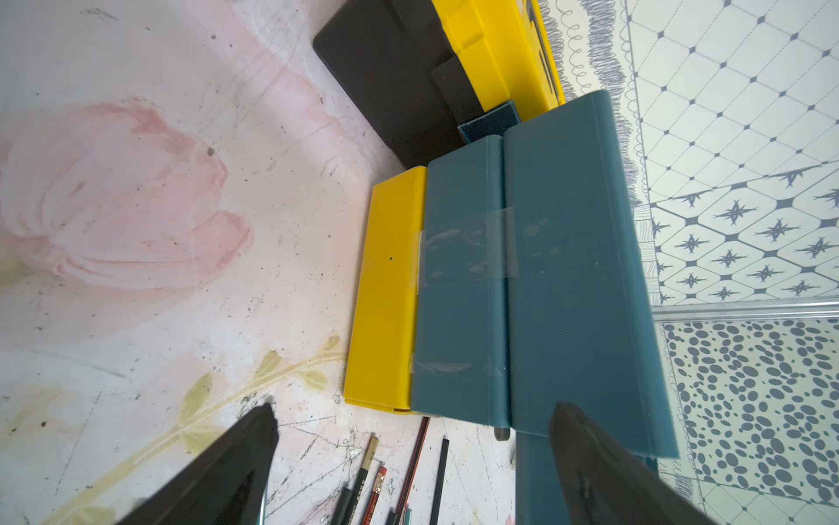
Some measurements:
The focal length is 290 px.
As seen in the photo, which lies farther from the camera: the yellow lowest drawer at (377, 385) or the black pencil at (444, 451)? -> the black pencil
How long is the yellow lowest drawer at (377, 385) from one end to the other? Say it as you would aloud. -> twenty centimetres
Between the yellow lowest drawer at (377, 385) and the black pencil at (444, 451), what's the distance? Say it as you would aloud. -> twenty centimetres
